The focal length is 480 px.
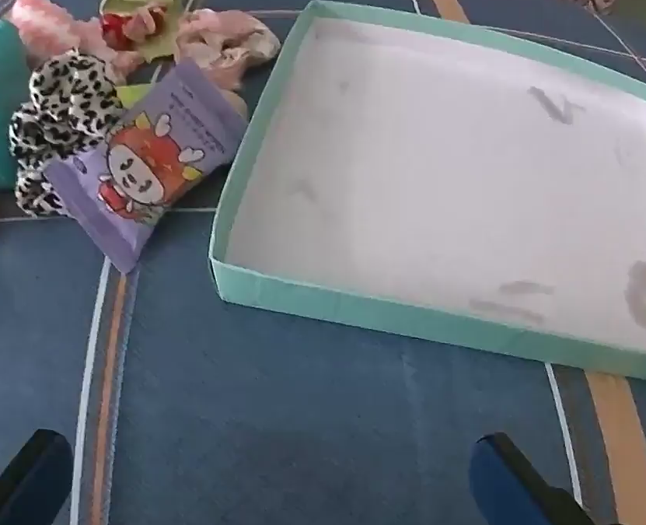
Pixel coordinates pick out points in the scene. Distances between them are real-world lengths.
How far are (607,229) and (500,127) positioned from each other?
9.1cm

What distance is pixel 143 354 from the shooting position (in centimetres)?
18.6

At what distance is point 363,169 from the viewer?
0.25m

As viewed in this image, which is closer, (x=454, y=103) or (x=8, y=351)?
(x=8, y=351)

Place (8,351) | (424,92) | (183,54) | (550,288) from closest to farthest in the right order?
(8,351) < (550,288) < (183,54) < (424,92)

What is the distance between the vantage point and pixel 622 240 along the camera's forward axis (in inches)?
9.39

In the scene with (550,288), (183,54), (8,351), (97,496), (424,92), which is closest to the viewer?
(97,496)

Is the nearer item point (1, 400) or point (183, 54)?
point (1, 400)

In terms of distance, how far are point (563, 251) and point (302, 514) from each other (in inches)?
7.14

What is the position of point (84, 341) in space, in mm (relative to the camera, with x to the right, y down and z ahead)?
(-103, 33, 187)

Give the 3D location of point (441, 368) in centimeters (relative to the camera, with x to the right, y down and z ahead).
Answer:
(5.0, 4.3, 19.2)

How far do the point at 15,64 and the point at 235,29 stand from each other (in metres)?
0.14

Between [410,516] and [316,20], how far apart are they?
310 mm

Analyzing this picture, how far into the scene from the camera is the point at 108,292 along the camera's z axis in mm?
202

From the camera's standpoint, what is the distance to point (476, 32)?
0.991 feet

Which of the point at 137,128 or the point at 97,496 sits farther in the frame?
the point at 137,128

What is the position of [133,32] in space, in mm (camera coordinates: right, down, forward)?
(-130, -168, 294)

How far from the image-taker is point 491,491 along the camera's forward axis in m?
0.09

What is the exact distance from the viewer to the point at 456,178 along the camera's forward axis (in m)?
0.25

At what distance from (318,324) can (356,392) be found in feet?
0.11

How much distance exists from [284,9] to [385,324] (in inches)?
11.67

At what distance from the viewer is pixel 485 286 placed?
215 millimetres

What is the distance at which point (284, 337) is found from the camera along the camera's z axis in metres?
0.20
